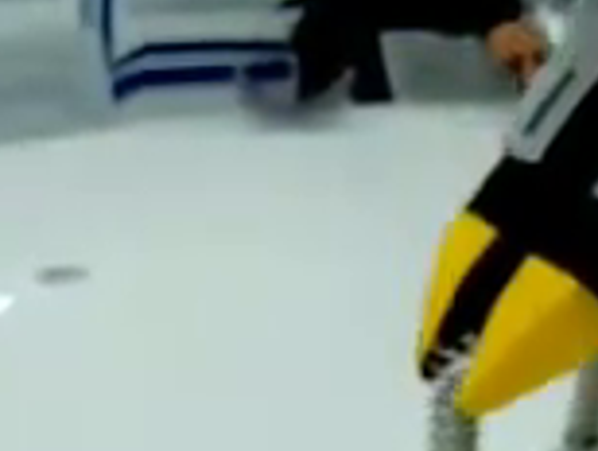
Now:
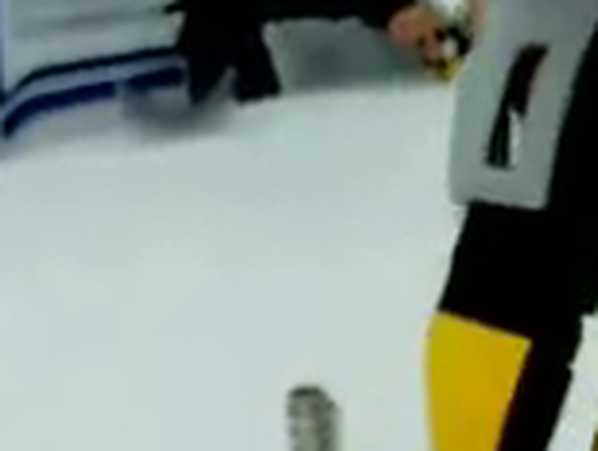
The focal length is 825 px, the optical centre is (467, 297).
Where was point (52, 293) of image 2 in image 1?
[163, 262]
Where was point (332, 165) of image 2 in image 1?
[442, 177]
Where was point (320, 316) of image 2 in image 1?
hidden
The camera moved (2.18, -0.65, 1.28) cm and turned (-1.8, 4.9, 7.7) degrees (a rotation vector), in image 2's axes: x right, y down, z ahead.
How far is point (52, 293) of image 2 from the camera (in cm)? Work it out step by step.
Same point in image 1: (163, 262)
Lens distortion: too large to triangulate
Depth ≈ 48.1 cm
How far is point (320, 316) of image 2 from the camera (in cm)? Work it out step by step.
Same point in image 1: hidden, so can't triangulate
Depth ≈ 43.3 cm
